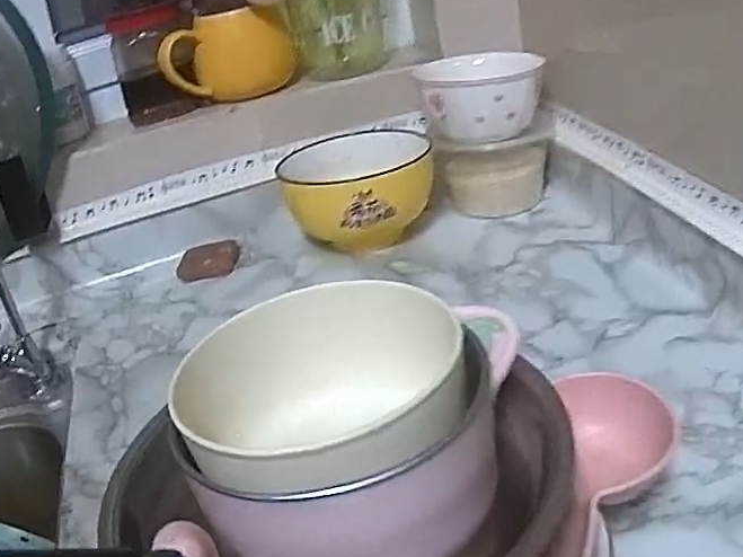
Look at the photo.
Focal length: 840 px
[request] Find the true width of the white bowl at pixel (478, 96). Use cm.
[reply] 9.5 cm
